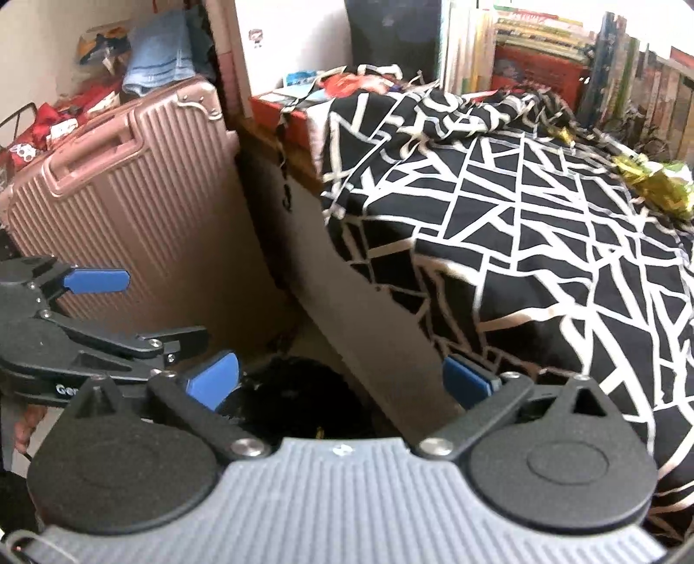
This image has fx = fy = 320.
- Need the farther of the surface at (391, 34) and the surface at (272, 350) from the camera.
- The surface at (272, 350).
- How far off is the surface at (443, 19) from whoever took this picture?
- 38.3 centimetres.
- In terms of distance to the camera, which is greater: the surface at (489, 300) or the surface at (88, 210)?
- The surface at (88, 210).
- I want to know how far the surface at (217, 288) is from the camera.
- 69.1 centimetres.
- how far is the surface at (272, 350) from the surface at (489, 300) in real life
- 80.8 centimetres.
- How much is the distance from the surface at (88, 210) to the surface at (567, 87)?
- 95.6 centimetres.
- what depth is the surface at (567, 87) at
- 46.3 centimetres.
